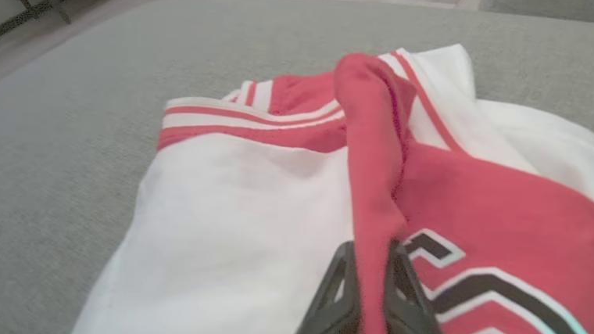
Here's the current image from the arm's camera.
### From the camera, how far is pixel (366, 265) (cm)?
I'd say 8.6 cm.

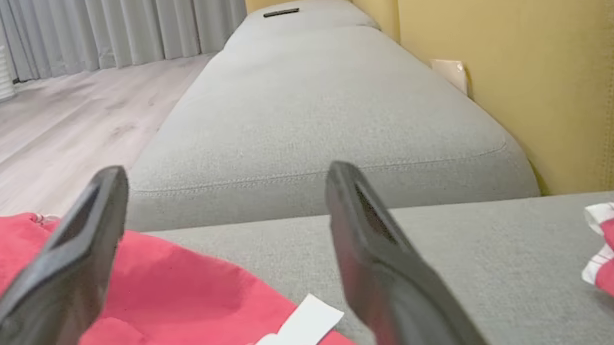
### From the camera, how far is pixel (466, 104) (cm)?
I'd say 79.5 cm.

